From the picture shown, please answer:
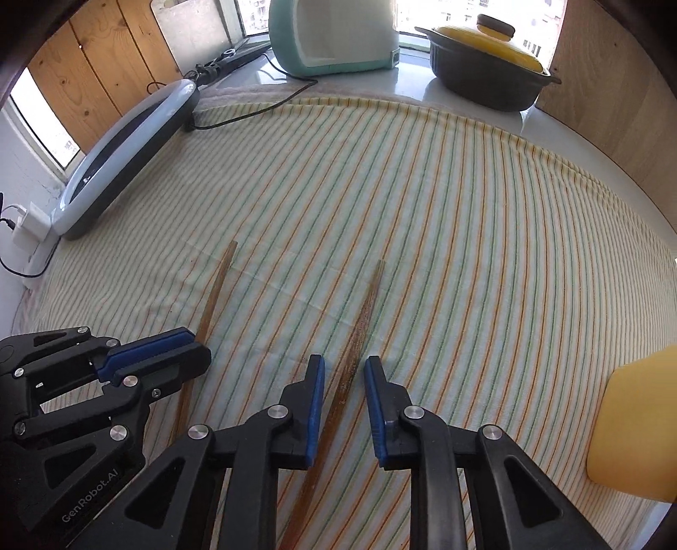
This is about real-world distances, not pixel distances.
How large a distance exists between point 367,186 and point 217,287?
0.383 ft

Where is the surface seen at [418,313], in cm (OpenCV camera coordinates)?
(4.1, 1.0, 13.4)

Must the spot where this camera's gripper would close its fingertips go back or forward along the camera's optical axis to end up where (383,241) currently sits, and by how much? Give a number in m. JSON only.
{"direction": "forward", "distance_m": 0.020}

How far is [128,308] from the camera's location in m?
0.142

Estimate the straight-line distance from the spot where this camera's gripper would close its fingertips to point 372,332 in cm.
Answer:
2.3

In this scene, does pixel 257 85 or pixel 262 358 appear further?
pixel 257 85

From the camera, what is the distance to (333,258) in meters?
0.147

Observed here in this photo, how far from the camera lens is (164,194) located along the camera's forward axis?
0.584 ft

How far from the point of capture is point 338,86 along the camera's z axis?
8.94 inches

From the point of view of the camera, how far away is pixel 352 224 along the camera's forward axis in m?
0.154

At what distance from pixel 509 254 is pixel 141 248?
0.267m

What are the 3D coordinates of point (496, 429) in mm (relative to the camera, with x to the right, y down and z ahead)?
(52, 45, 66)

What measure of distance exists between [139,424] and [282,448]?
0.055 meters

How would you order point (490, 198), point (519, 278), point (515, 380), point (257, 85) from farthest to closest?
point (257, 85) → point (490, 198) → point (519, 278) → point (515, 380)

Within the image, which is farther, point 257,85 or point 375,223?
point 257,85

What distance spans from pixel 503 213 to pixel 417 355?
0.396ft

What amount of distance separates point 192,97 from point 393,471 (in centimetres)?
35.8

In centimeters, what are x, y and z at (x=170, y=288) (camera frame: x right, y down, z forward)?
(-11.2, -0.3, 14.6)

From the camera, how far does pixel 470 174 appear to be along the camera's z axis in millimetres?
167

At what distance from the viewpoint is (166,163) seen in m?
0.194

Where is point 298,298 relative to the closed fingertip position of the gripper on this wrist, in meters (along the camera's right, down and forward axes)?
(-0.024, -0.034, 0.010)

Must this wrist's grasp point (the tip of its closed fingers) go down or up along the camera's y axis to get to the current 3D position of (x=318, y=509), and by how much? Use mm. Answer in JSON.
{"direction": "down", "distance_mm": 74}

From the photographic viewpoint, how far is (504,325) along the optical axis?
5.03 inches

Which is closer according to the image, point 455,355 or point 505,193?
point 455,355

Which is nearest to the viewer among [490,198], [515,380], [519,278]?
[515,380]

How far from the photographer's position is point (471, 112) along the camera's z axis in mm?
210

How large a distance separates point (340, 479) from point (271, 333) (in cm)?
8.5
